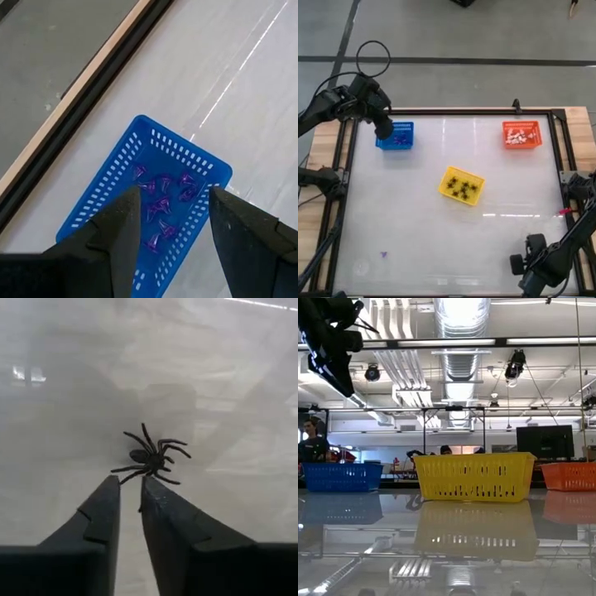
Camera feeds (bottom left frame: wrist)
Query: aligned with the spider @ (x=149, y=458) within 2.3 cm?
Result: yes
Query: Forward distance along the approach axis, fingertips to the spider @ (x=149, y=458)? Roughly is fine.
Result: 0.02 m
